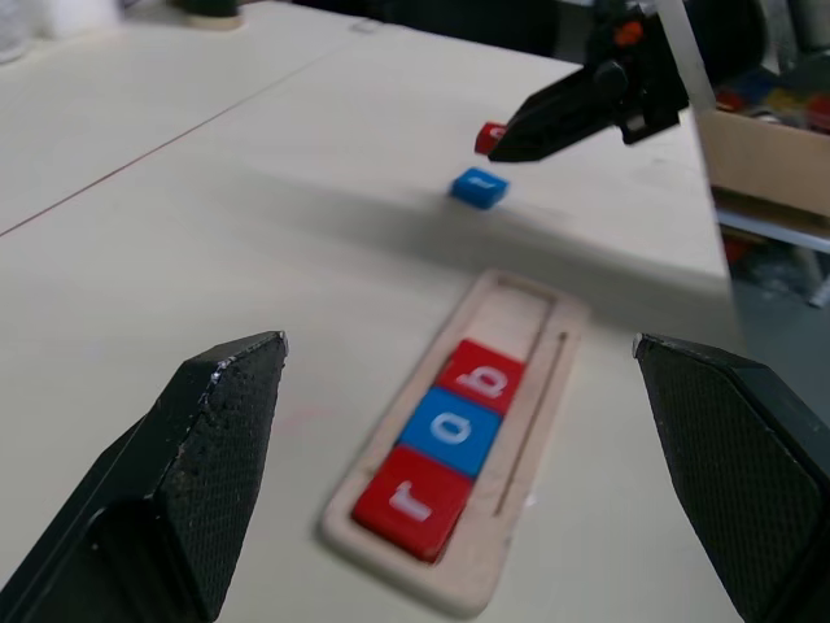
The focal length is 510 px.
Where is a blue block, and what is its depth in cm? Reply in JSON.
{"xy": [448, 428], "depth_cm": 19.2}
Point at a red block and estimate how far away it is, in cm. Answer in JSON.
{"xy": [413, 500], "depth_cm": 16.8}
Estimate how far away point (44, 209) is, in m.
0.279
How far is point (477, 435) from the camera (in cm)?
19.2
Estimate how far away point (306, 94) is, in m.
0.453
